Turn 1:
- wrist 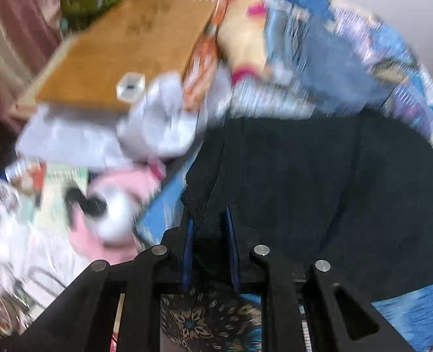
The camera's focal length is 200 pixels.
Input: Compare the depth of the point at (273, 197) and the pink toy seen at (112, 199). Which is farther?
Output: the pink toy seen at (112, 199)
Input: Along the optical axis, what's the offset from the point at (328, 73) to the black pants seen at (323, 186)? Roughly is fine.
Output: about -173 millimeters
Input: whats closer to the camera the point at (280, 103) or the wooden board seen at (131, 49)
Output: the point at (280, 103)
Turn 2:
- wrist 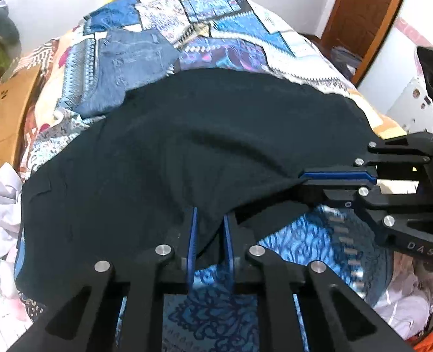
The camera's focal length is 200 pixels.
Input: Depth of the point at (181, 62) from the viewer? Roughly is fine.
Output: about 306 millimeters
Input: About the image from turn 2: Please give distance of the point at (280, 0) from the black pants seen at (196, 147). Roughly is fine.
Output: about 2074 millimeters
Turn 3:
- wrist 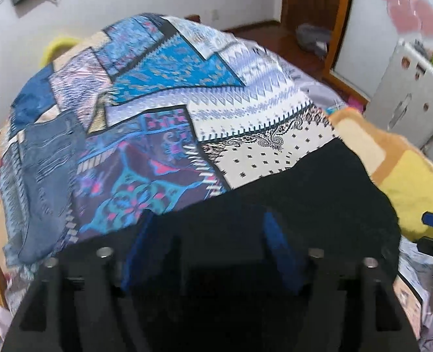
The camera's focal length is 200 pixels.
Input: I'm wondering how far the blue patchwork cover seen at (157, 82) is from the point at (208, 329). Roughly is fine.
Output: about 355 millimeters
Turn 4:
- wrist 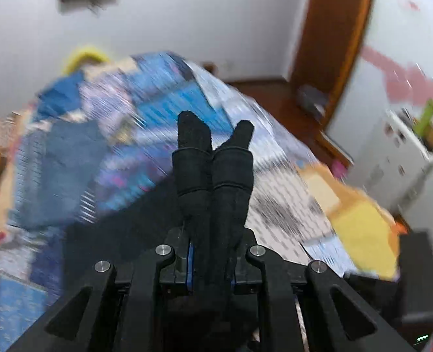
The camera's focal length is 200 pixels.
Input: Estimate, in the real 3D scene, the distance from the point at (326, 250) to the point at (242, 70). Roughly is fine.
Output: about 1972 millimeters
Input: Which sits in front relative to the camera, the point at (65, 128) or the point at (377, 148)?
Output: the point at (65, 128)
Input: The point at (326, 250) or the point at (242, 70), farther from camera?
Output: the point at (242, 70)
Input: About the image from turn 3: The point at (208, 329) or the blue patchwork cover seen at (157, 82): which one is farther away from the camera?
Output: the blue patchwork cover seen at (157, 82)
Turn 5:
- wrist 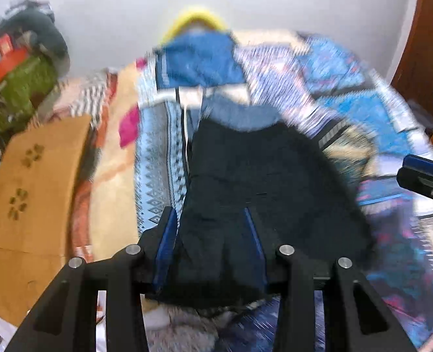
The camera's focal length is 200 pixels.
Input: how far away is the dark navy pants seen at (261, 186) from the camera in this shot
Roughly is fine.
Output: about 241 millimeters
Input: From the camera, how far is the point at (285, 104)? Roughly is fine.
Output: about 406 millimeters
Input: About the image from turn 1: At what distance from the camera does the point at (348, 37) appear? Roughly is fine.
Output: about 409 millimeters
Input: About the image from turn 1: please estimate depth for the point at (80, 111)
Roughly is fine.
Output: about 347 millimeters
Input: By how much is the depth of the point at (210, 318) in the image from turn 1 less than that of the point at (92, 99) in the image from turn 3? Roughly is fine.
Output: 253 millimeters
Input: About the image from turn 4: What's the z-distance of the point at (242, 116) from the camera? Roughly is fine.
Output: about 542 millimeters
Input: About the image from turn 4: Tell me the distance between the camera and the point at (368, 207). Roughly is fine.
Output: about 360 millimeters
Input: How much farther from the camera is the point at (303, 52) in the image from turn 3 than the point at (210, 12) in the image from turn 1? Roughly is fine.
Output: 983 millimeters
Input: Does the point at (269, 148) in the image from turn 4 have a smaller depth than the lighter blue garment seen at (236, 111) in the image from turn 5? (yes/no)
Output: no
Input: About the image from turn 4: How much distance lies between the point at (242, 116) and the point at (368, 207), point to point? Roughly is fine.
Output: about 411 millimeters
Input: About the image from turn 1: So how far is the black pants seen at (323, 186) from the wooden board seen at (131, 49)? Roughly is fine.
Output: about 417 millimeters
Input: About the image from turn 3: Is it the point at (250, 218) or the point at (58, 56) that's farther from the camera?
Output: the point at (58, 56)
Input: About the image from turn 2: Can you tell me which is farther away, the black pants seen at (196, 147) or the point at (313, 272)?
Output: the black pants seen at (196, 147)
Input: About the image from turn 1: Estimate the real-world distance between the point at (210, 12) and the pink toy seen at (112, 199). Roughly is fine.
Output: about 527 millimeters
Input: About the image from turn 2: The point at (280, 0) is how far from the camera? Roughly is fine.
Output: about 1285 millimeters
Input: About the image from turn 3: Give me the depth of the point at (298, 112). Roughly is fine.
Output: about 319 millimeters
